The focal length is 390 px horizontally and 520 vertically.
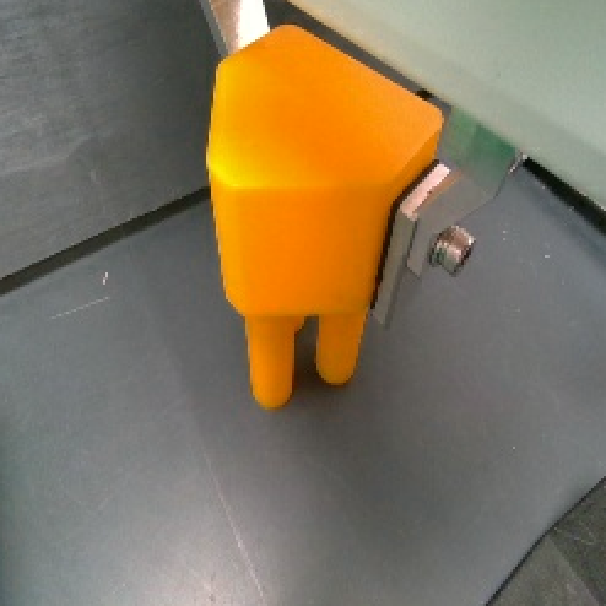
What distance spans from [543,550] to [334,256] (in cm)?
11.9

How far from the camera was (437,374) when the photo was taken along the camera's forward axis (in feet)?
0.611

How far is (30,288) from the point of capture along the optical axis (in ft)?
0.659

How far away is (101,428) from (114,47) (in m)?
0.151

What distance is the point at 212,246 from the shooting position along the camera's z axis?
22.0 centimetres

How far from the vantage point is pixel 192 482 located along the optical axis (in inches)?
6.18

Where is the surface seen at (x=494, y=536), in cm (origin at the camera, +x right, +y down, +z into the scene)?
(7.6, 6.9, 15.2)

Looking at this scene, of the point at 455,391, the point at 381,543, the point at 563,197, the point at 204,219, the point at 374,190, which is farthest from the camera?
the point at 563,197

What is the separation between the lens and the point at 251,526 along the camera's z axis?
0.491ft

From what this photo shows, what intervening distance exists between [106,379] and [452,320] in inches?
6.82

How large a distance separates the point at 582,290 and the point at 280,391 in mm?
176

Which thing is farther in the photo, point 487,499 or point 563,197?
point 563,197

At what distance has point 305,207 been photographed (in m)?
0.100

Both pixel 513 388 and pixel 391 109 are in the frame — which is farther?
pixel 513 388

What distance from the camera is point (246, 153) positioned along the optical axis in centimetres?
9.9

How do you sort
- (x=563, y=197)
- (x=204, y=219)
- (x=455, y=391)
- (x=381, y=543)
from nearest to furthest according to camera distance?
(x=381, y=543)
(x=455, y=391)
(x=204, y=219)
(x=563, y=197)

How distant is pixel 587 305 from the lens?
8.29 inches

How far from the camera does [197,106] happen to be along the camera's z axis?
22.6 centimetres

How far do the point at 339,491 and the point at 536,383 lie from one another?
0.105 m

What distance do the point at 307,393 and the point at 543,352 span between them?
0.398 ft

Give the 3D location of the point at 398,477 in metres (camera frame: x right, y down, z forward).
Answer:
(0.040, 0.055, 0.162)

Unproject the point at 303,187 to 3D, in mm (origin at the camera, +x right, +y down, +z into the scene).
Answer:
(0, -22, 97)

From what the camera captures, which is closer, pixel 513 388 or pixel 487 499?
pixel 487 499
